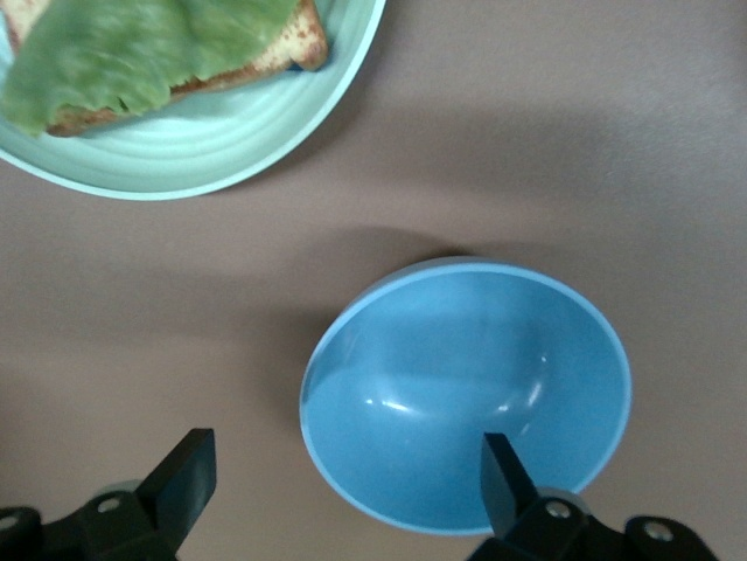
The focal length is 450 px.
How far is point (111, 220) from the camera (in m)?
0.21
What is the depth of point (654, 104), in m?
0.19
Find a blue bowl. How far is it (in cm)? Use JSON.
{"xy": [458, 350], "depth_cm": 23.1}
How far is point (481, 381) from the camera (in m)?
0.23
